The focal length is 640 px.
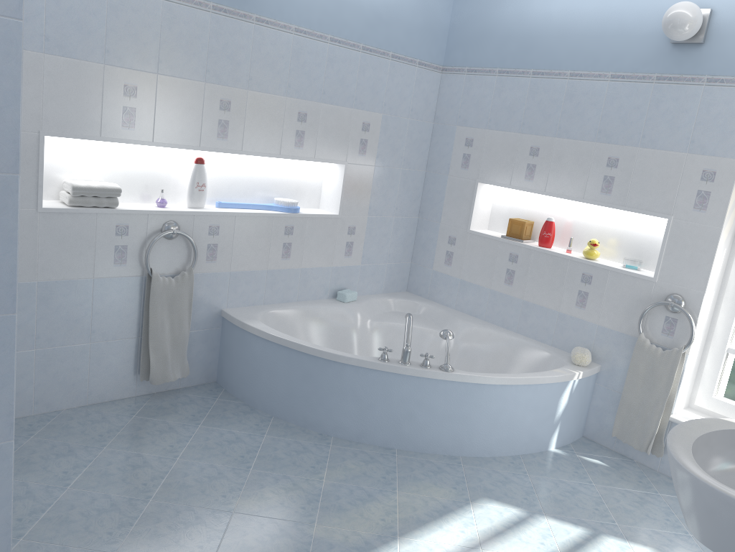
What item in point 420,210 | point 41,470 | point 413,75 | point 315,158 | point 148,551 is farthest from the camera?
point 420,210

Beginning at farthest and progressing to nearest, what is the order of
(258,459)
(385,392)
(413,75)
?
(413,75)
(385,392)
(258,459)

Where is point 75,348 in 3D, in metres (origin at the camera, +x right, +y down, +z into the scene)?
(-1.43, 0.36, 3.12)

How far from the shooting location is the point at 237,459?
115 inches

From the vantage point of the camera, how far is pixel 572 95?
3.68m

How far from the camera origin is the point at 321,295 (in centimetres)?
413

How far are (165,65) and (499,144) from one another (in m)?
2.07

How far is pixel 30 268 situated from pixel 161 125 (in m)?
0.91

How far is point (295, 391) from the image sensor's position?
3.32 metres

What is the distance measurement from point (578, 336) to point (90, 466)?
8.72 ft

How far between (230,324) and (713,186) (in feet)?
8.62

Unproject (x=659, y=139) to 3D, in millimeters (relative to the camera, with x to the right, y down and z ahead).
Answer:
(1528, -712, 3334)

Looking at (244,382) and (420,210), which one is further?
(420,210)

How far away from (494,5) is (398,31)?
639mm

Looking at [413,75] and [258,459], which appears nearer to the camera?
[258,459]

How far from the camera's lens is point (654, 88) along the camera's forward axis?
3.34 meters

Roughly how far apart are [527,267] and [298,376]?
1.60 m

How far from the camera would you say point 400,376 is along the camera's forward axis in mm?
3166

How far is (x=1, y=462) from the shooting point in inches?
62.6

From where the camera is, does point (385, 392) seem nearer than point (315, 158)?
Yes

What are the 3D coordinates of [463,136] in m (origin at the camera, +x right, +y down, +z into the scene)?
(0.64, -0.93, 4.25)

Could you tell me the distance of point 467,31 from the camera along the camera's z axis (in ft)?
13.7

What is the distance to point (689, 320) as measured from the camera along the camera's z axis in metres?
3.22
